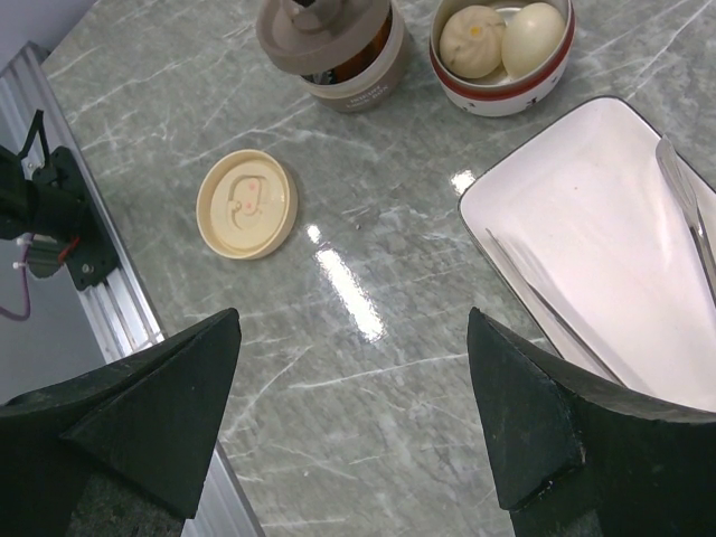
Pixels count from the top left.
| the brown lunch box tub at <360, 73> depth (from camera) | 38.8 cm |
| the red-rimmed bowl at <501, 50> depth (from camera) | 37.1 cm |
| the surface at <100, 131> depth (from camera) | 57.9 cm |
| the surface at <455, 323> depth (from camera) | 39.1 cm |
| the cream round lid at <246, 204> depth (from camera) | 47.6 cm |
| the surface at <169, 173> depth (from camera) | 52.7 cm |
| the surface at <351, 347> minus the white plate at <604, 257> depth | 7.5 cm |
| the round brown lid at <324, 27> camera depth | 34.9 cm |
